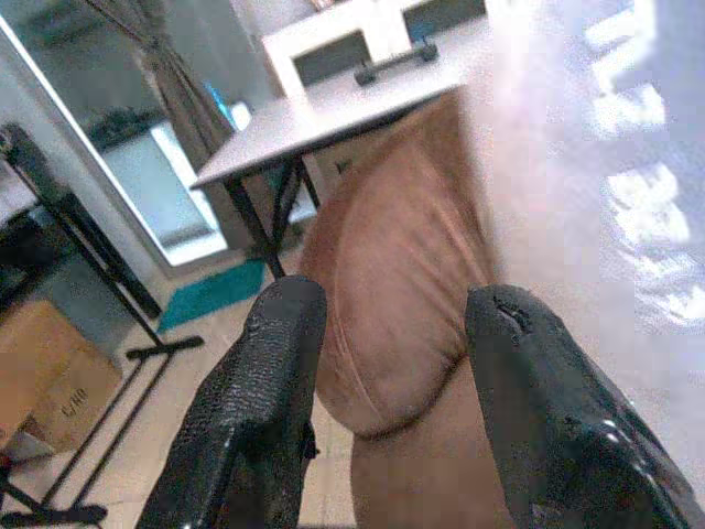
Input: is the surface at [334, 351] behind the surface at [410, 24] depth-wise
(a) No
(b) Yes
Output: (a)
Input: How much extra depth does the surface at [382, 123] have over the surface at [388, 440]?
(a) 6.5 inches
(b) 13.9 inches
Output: (a)
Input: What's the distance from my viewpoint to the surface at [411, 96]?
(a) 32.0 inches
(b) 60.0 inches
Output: (a)
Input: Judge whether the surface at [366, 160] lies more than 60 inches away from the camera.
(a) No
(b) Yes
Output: (a)
